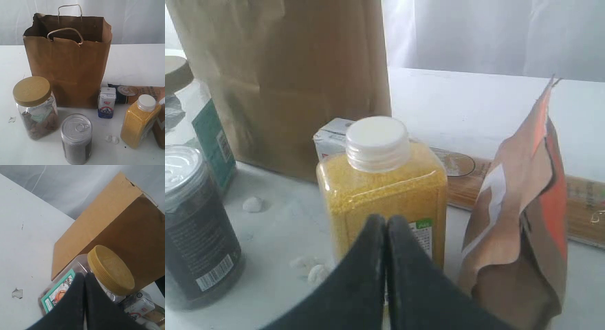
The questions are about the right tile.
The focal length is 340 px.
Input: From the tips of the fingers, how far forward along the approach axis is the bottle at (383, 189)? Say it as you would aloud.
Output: Nine centimetres.
